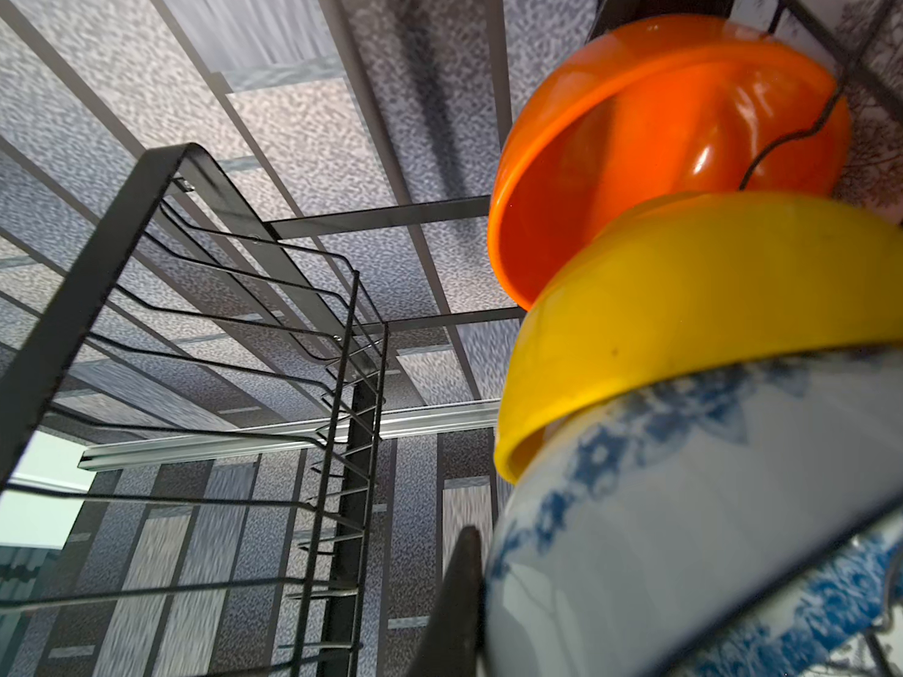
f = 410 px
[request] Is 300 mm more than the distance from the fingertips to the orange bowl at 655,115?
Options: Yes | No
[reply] Yes
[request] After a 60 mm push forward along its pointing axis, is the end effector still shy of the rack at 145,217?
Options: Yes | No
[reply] Yes
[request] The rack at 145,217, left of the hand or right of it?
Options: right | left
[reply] left
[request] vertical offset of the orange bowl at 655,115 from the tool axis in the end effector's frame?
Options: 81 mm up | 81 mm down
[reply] 81 mm up
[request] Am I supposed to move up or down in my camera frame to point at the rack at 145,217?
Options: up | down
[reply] up
